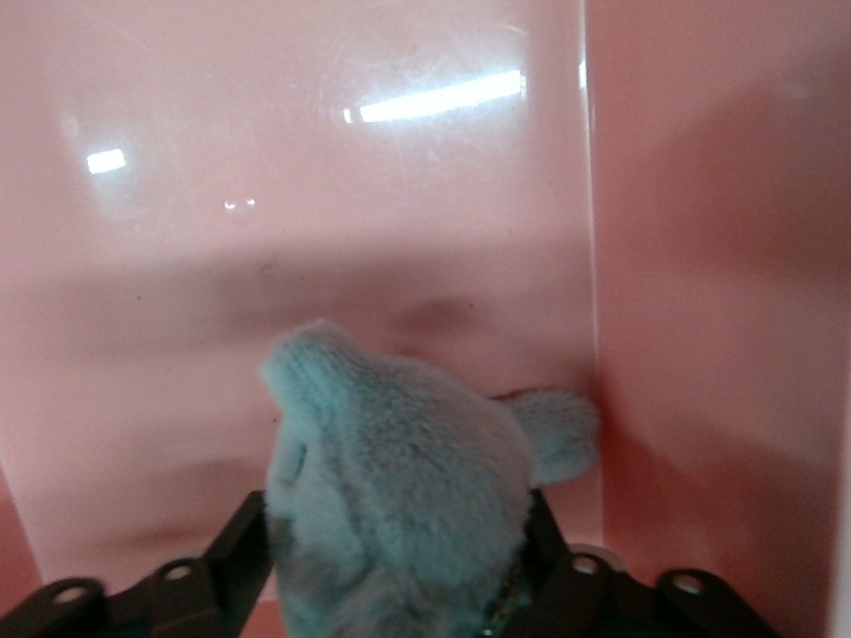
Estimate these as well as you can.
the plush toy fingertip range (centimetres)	5.7
